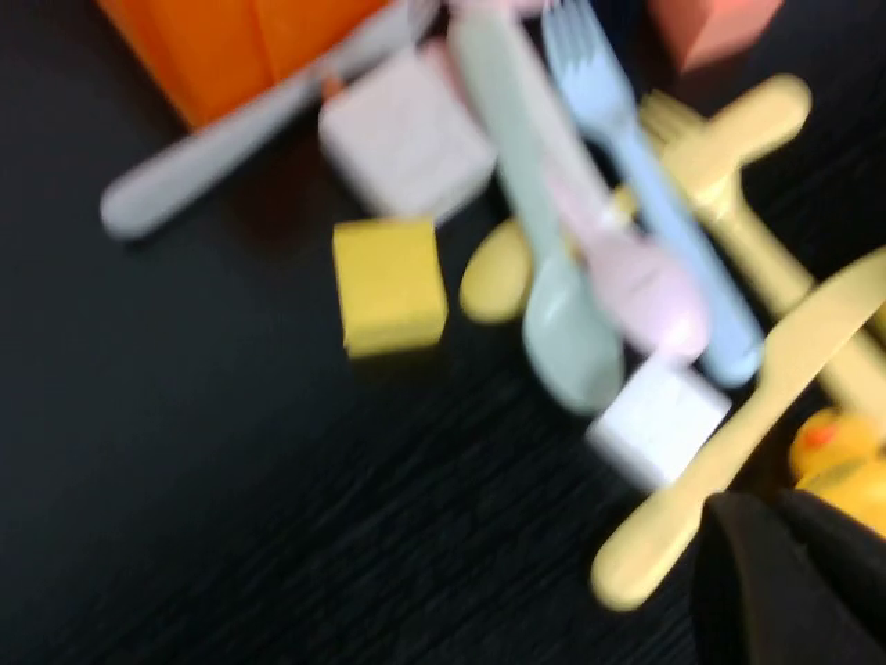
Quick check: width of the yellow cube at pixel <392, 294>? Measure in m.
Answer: 0.039m
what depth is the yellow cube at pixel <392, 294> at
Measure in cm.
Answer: 31.1cm
